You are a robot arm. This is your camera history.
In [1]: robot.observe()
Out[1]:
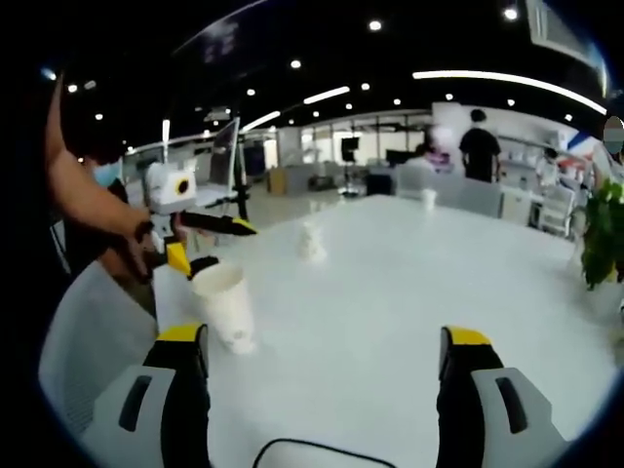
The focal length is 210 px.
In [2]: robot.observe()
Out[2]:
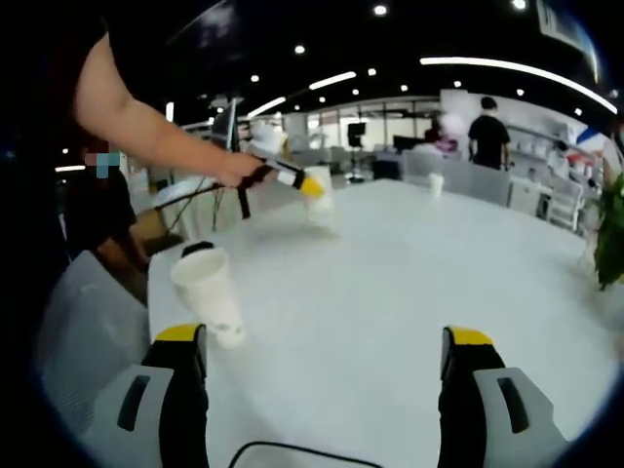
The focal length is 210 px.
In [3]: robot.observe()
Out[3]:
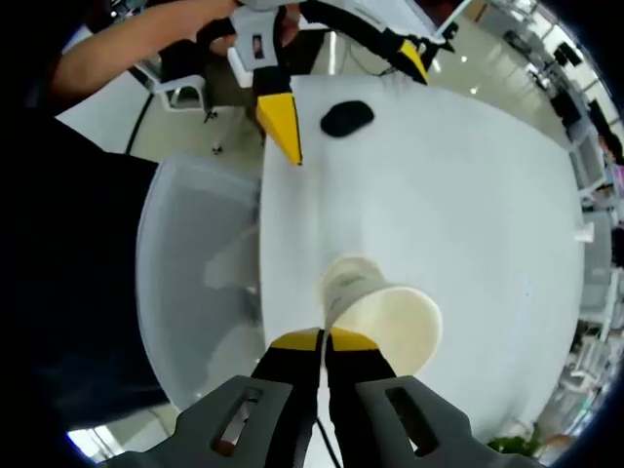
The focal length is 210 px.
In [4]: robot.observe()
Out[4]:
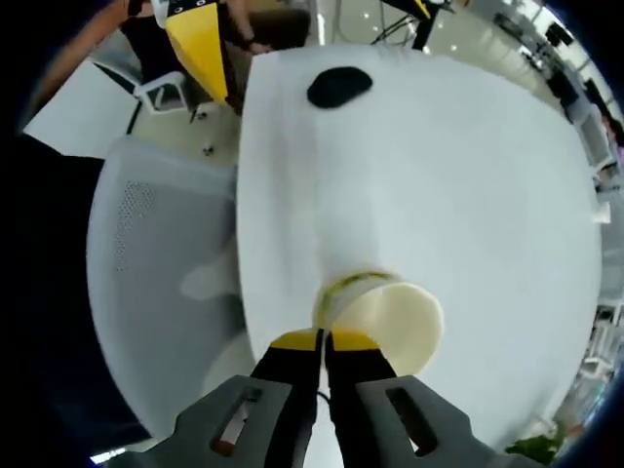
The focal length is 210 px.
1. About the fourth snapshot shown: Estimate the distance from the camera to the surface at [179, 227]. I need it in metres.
Roughly 0.2 m
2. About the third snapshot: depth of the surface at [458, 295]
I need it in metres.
Roughly 0.3 m
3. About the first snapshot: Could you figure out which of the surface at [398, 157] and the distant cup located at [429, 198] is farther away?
The surface at [398, 157]
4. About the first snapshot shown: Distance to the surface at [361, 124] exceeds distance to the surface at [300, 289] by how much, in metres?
Roughly 4.9 m
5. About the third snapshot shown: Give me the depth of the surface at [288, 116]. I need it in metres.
Roughly 0.1 m
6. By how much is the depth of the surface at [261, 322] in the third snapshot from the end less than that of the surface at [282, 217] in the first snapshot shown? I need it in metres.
3.3 m
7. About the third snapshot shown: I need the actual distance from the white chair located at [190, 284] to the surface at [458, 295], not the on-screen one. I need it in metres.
Roughly 0.4 m
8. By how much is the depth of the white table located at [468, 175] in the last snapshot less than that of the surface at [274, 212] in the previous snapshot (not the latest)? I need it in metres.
0.1 m
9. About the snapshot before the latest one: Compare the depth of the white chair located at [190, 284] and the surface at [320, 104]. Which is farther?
The surface at [320, 104]
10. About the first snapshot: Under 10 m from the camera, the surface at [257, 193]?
Yes
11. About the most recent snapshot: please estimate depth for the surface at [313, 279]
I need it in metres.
Roughly 0.2 m
